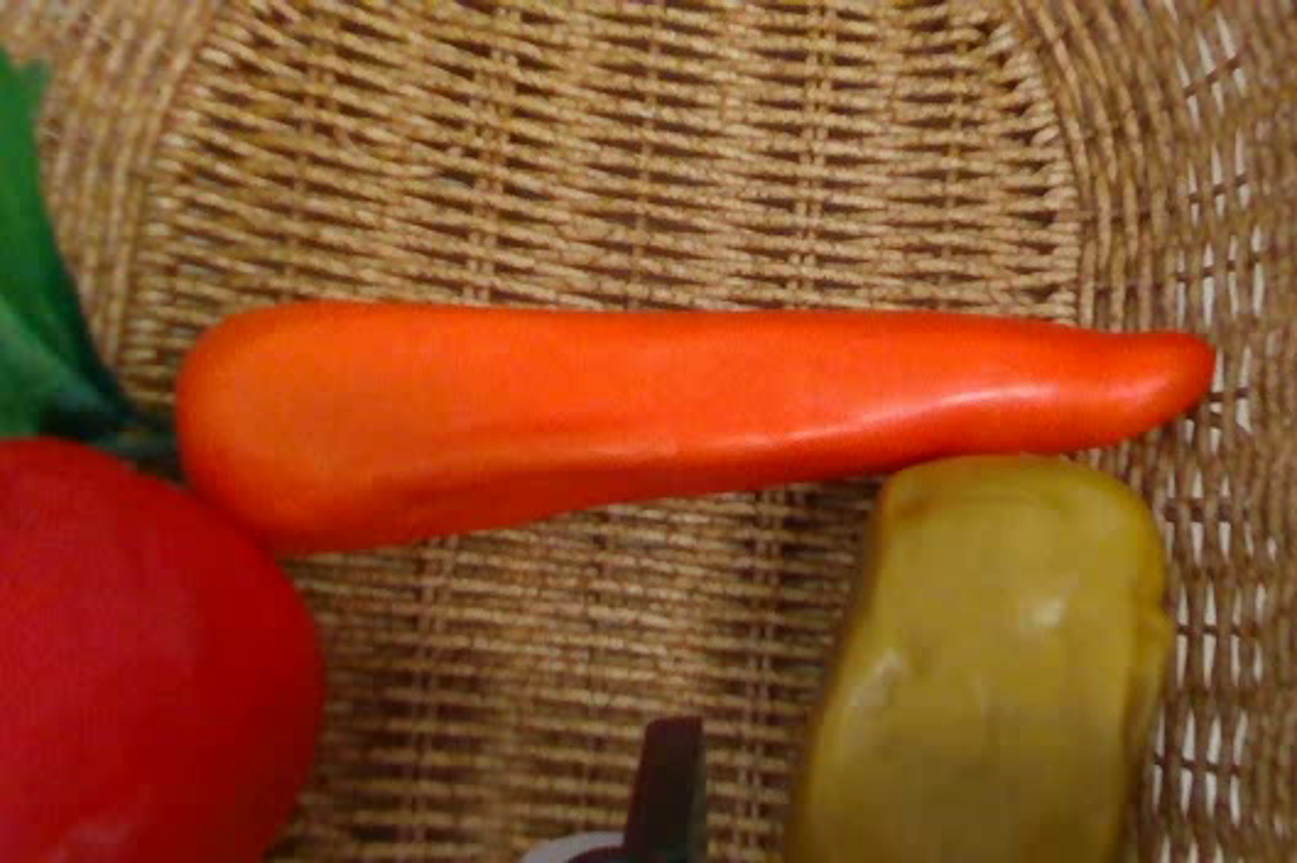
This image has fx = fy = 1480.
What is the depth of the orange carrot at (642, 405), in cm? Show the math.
Real size: about 16.9 cm
Edge pixels: (180, 435), (1211, 370)
Apparent size = sqrt((1211 - 180)^2 + (435 - 370)^2) = 1033 px
Depth = focal length * real size / apparent size = 1480 * 16.9 / 1033 = 24.2 cm
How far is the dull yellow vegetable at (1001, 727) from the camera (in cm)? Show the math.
Real size: about 4.9 cm
Edge pixels: (826, 692), (1143, 756)
Apparent size = sqrt((1143 - 826)^2 + (756 - 692)^2) = 323 px
Depth = focal length * real size / apparent size = 1480 * 4.9 / 323 = 22.5 cm
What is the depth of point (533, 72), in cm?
28.5
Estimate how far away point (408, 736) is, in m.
0.262
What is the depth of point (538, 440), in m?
0.237
